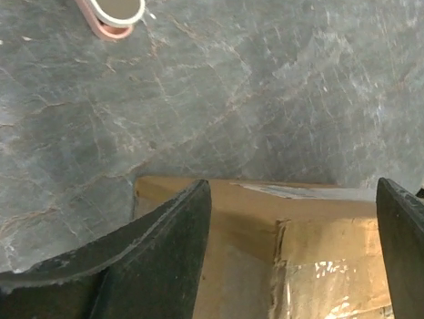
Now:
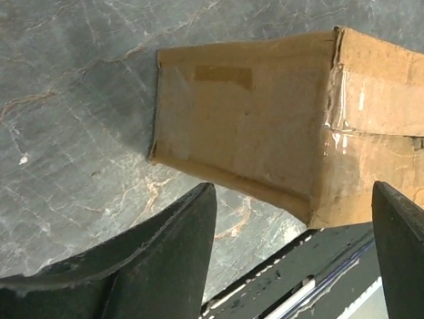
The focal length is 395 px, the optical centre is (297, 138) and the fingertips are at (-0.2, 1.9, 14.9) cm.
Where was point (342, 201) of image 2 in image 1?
out of view
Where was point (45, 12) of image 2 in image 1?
[56, 133]
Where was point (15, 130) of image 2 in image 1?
[10, 247]
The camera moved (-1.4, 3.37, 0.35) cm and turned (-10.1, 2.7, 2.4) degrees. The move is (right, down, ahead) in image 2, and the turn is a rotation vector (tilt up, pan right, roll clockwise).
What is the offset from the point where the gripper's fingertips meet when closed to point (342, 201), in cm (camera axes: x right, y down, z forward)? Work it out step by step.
Same point in image 1: out of view, so can't triangulate
Estimated depth ≈ 15.7 cm
Right of the camera = (x - centre x) × depth / focal length = (342 - 297) × 15.7 / 395 = 1.8 cm
Down from the camera = (y - centre y) × depth / focal length = (201 - 138) × 15.7 / 395 = 2.5 cm
From the fingertips = (right, down, depth) - fingertips = (1.8, 2.5, 15.7) - (-0.2, 1.9, 14.9) = (2.0, 0.6, 0.8) cm
Between the fingers? maybe
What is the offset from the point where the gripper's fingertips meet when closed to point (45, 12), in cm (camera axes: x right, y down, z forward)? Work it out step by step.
Same point in image 1: (56, 133)
Lens distortion: small
With the camera's turn undone = (56, 133) rotated by (10.1, -2.7, -2.4) degrees = (24, 72)
Disparity in y = 72 - 12 = 60 px
Pixels from centre = 72 - 138 = -66 px
Depth = (focal length × move down - pixels from centre × move ahead) / disparity = (395 × 3.37 - (-66) × 0.35) / 60 = (1331.15 - (-23.1)) / 60 = 1354.25 / 60 = 22.6 cm
Right of the camera ≈ -14.7 cm
Down from the camera ≈ -7.3 cm
From the fingertips = (right, down, depth) - fingertips = (-14.7, -7.3, 22.6) - (-0.2, 1.9, 14.9) = (-14.5, -9.2, 7.7) cm
Between the fingers? no
